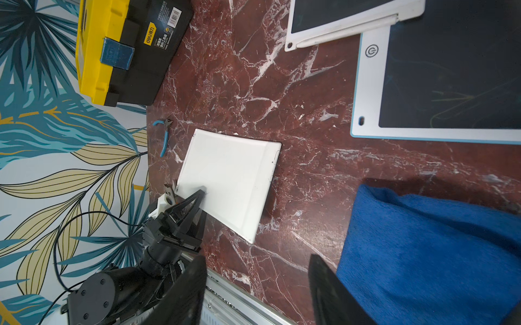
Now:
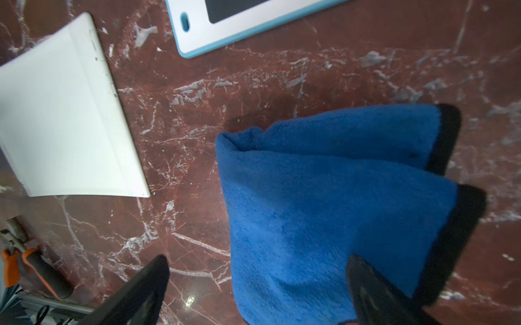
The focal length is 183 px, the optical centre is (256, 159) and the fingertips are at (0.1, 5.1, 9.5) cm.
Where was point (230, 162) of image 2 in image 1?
[372, 205]
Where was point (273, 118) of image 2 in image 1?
[403, 187]
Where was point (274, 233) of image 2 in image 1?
[391, 256]
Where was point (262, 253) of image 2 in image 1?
[372, 268]
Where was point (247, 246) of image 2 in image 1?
[357, 260]
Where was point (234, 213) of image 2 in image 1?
[356, 235]
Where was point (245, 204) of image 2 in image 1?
[371, 232]
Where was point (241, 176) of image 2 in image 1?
[375, 215]
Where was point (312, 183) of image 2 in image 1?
[431, 236]
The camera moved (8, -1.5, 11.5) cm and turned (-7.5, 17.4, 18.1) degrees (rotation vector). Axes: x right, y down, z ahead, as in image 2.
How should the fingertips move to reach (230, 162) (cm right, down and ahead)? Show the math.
Match in image 1: (372, 205)
Lens distortion: small
Without the rotation = (372, 205) rotated by (7.5, -17.4, -18.1) degrees = (308, 151)
Parallax in x = 308 − 230 = 78 px
Pixels from centre = 308 − 256 = 52 px
Depth = (focal length × move right − pixels from centre × move ahead) / parallax = (183 × 8 − 52 × 11.5) / 78 = (1464 − 598) / 78 = 866 / 78 = 11.1 cm
Right of the camera = (x − centre x) × depth / focal length = (230 − 256) × 11.1 / 183 = -1.6 cm
Down from the camera = (y − centre y) × depth / focal length = (162 − 159) × 11.1 / 183 = 0.2 cm
From the fingertips = (right, down, depth) − fingertips = (-1.6, 0.2, 11.1) − (0.1, 5.1, 9.5) = (-1.7, -4.9, 1.6) cm
Would the fingertips close on that exact spot? no
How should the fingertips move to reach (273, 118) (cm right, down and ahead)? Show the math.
Match in image 1: (403, 187)
Lens distortion: small
Without the rotation = (403, 187) rotated by (7.5, -17.4, -18.1) degrees = (326, 129)
Parallax in x = 326 − 273 = 53 px
Pixels from centre = 326 − 256 = 70 px
Depth = (focal length × move right − pixels from centre × move ahead) / parallax = (183 × 8 − 70 × 11.5) / 53 = (1464 − 805) / 53 = 659 / 53 = 12.4 cm
Right of the camera ≈ 1.2 cm
Down from the camera ≈ -2.6 cm
From the fingertips = (right, down, depth) − fingertips = (1.2, -2.6, 12.4) − (0.1, 5.1, 9.5) = (1.1, -7.7, 2.9) cm
Would the fingertips close on that exact spot? no
